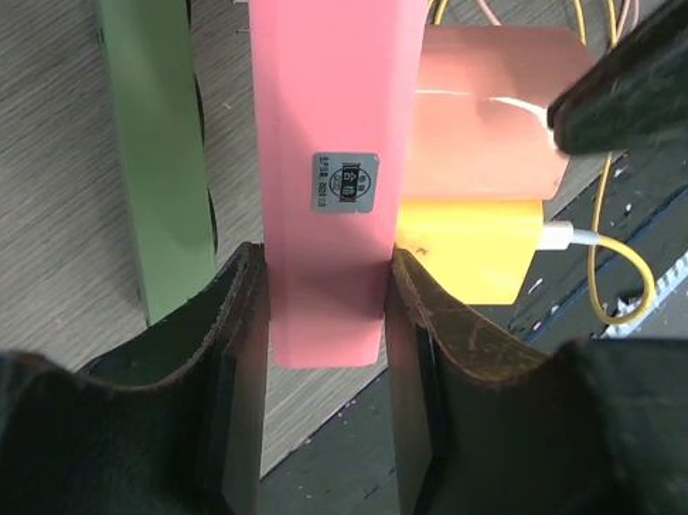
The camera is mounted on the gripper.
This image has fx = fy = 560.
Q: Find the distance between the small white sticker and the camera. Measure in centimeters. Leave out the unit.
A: 11
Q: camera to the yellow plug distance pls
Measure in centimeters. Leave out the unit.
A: 15
